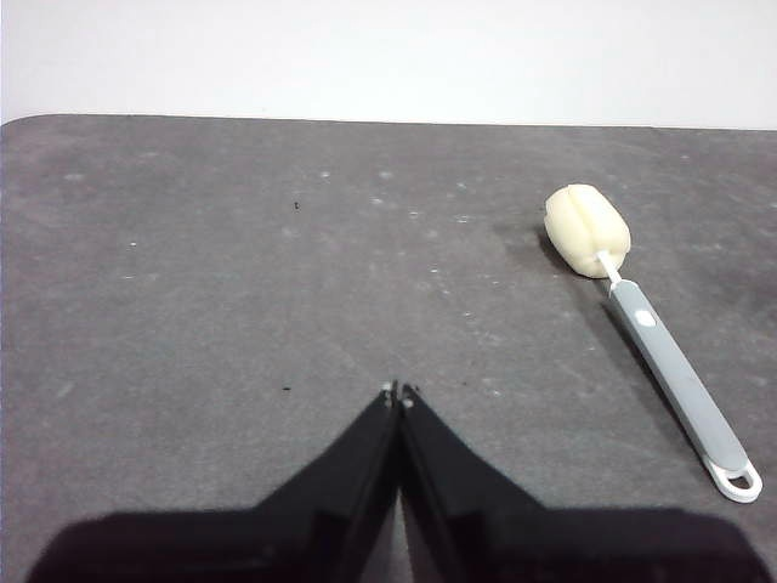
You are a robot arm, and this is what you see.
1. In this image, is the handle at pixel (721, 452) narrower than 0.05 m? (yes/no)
Yes
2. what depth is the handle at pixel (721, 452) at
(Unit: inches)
10.7 in
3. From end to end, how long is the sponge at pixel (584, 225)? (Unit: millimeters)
77 mm
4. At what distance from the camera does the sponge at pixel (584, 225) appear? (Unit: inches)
15.9 in
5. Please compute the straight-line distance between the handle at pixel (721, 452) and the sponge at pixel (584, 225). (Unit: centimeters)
18.6 cm
